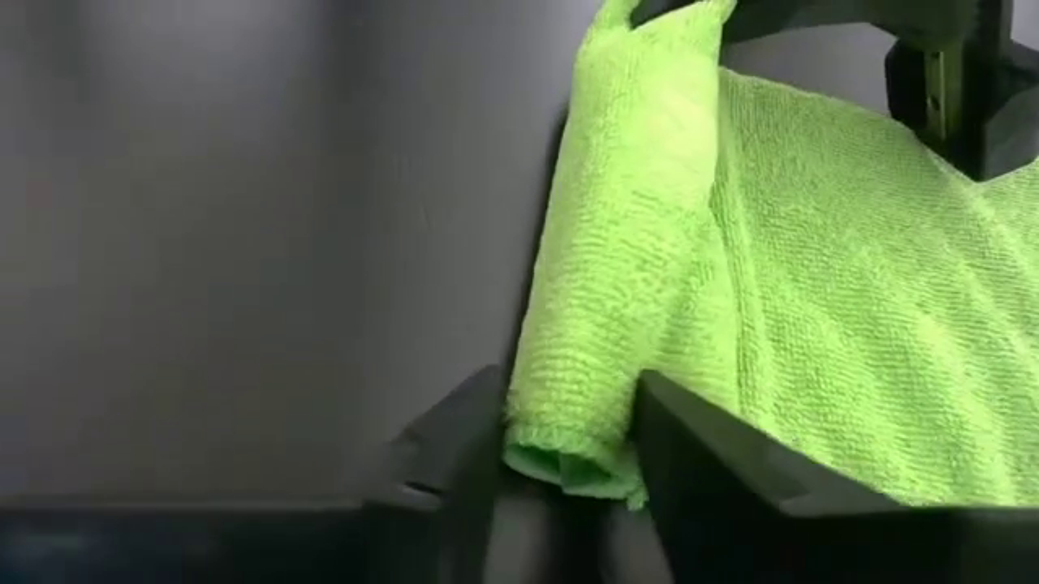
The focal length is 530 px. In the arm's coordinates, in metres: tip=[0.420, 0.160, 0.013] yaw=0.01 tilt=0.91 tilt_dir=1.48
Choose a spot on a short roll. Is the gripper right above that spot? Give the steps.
Short roll: pixel (609, 276)
Where the gripper would land: (572, 383)
Offset right in the image ~ 0.007 m
Offset up in the image ~ 0.020 m
Image right, in the arm's axes = (cos(yaw), sin(yaw)) = (cos(0.01), sin(0.01)) = (1.000, 0.010)
Image up, in the arm's axes = (-sin(yaw), cos(yaw)) = (-0.010, 1.000)
Move = offset right * image right + offset up * image up = 0.007 * (1.000, 0.010) + 0.020 * (-0.010, 1.000) = (0.007, 0.020) m
New position = tip + move = (0.420, 0.160) + (0.007, 0.020) = (0.427, 0.180) m
Distance to move = sqrt(0.007**2 + 0.020**2) = 0.021 m
Lined up (within 0.02 m)? 0.021 >= 0.02, so no
